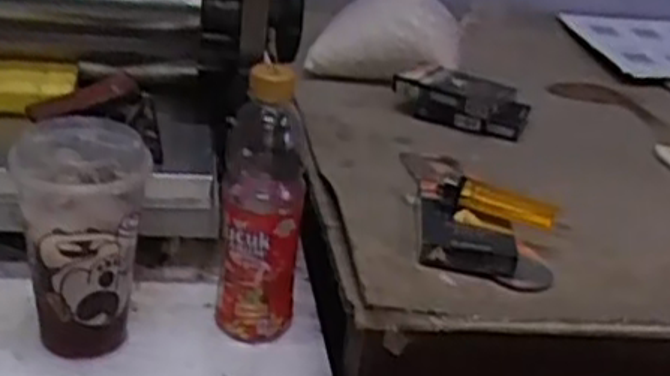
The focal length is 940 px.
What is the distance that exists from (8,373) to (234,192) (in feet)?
0.642

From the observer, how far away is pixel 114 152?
63.9 cm

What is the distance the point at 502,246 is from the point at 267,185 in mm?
164

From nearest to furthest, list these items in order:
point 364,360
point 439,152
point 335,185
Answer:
point 364,360, point 335,185, point 439,152

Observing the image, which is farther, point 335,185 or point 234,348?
point 335,185

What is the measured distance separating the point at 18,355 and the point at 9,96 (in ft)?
0.727

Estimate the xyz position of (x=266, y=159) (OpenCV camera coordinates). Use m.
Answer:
(-0.049, -0.020, 0.668)

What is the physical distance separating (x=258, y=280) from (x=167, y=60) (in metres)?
0.239

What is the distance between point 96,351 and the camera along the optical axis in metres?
0.633

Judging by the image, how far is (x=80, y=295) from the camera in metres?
0.598

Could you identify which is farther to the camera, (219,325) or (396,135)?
(396,135)

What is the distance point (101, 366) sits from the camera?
628mm

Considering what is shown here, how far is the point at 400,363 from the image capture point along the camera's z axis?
579 mm

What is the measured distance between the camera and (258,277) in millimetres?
654

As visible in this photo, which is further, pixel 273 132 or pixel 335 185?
pixel 335 185

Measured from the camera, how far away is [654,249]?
0.714 metres

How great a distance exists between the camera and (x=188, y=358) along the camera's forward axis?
64.6 centimetres

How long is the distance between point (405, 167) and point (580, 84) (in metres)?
0.378

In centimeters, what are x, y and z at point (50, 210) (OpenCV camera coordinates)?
(-18.4, 1.4, 59.7)

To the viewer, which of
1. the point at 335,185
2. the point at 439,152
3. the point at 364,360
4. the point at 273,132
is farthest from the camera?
the point at 439,152

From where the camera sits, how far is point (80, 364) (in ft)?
2.053

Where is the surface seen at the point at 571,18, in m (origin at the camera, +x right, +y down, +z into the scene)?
(0.329, -0.235, 1.338)

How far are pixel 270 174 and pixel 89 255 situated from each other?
0.150 meters
